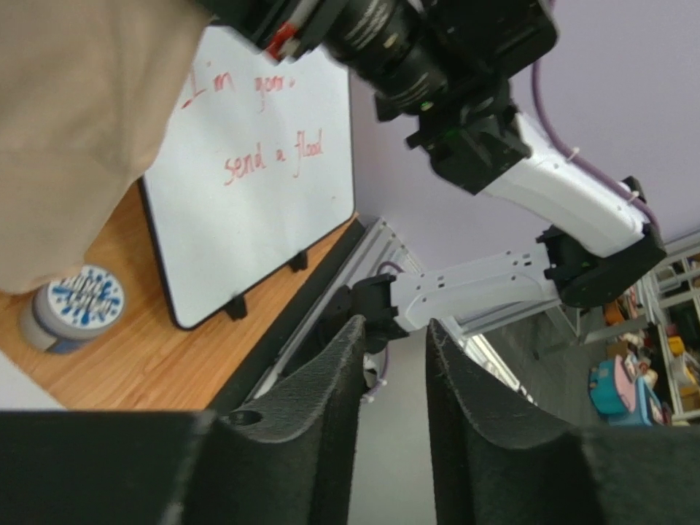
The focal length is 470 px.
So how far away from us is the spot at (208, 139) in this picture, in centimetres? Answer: Maybe 50.2 cm.
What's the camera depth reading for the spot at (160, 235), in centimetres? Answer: Looks like 46.4 cm.
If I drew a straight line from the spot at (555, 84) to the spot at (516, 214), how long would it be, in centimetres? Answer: 22.7 cm or so.
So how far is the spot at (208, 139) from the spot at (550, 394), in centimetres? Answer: That's roughly 300.8 cm.
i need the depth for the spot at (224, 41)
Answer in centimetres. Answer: The depth is 50.1 cm.
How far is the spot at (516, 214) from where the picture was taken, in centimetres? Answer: It's roughly 81.5 cm from the lens.
